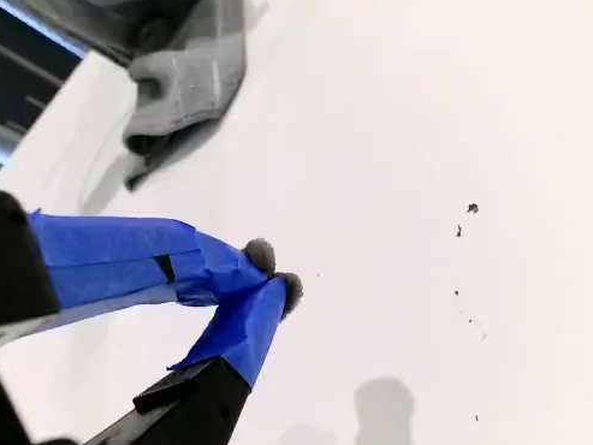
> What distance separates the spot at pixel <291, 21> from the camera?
About 34.5 centimeters from the camera.
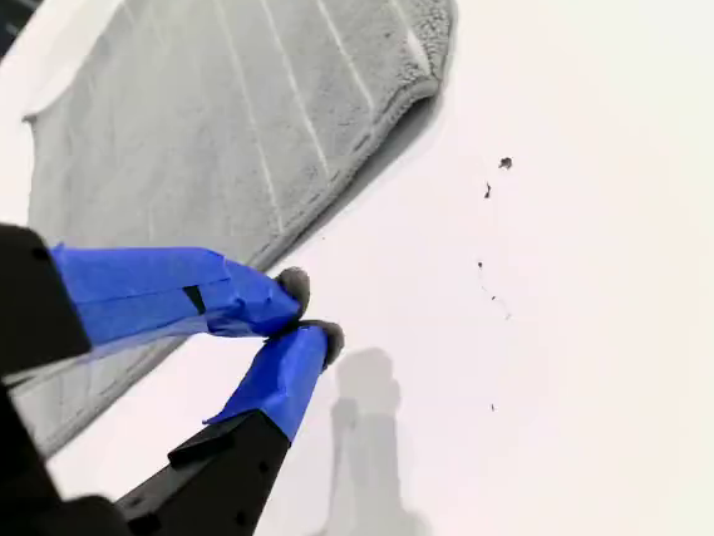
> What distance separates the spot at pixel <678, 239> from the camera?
About 11.6 centimeters from the camera.
